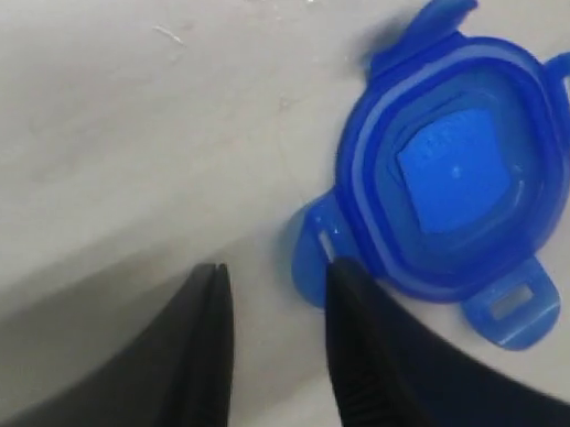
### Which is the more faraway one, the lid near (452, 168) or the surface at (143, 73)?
lid near (452, 168)

